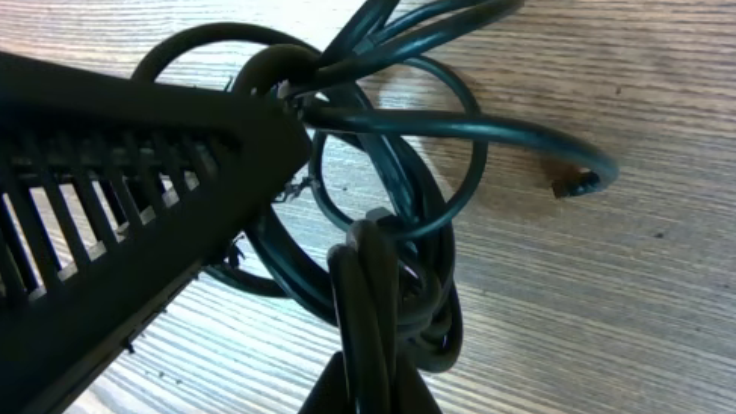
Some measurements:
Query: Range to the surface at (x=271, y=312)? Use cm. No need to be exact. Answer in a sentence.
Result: The distance between the lens and the surface at (x=271, y=312) is 28cm.
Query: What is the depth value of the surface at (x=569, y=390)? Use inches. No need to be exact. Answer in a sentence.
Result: The surface at (x=569, y=390) is at a depth of 8in.
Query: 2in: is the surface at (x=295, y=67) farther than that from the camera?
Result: yes
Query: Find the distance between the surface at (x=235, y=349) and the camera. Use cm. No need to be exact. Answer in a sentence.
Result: The surface at (x=235, y=349) has a depth from the camera of 30cm.
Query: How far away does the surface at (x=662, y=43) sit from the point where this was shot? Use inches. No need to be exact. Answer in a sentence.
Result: The surface at (x=662, y=43) is at a depth of 7in.
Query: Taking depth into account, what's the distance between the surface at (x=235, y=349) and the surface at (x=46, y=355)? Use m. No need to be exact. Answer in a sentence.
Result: The Euclidean distance from the surface at (x=235, y=349) to the surface at (x=46, y=355) measures 0.24m.
